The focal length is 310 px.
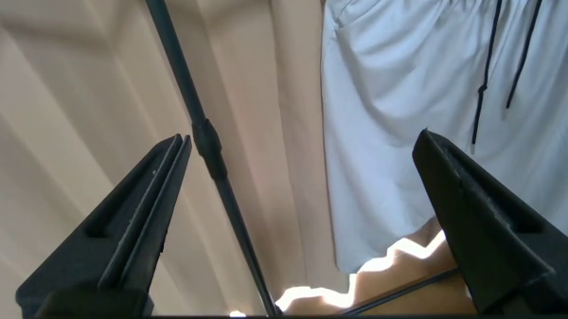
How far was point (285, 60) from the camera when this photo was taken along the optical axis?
563 millimetres

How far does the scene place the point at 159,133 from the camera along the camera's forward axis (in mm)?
597

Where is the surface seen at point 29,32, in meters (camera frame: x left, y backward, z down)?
(0.364, -0.431, -0.182)

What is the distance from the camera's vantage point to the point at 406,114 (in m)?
0.614

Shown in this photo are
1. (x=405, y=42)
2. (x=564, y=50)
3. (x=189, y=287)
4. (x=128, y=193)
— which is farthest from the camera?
(x=189, y=287)

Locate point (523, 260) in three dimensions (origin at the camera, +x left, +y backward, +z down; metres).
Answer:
(-0.072, -0.094, 0.031)

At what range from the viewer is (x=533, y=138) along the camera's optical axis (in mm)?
455

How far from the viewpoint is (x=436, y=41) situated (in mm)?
490

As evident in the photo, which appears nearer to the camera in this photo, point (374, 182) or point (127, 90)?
point (127, 90)

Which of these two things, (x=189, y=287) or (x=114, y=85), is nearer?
(x=114, y=85)

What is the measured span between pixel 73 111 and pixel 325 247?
693 mm

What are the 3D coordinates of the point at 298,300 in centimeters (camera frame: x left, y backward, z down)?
(-5.1, -108.8, 49.4)

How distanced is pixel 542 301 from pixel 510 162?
0.504 metres

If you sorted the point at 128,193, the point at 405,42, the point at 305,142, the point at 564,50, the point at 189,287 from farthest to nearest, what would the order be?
1. the point at 189,287
2. the point at 305,142
3. the point at 405,42
4. the point at 564,50
5. the point at 128,193

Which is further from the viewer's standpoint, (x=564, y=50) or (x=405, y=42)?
(x=405, y=42)

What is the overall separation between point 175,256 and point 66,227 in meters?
0.249

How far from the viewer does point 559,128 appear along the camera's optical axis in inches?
16.87

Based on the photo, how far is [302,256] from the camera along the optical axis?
98.1 cm

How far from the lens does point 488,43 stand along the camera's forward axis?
431 millimetres

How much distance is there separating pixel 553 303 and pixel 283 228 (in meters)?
0.836

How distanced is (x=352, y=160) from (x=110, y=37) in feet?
1.757

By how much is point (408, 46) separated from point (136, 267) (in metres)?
0.541

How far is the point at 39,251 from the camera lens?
646 millimetres
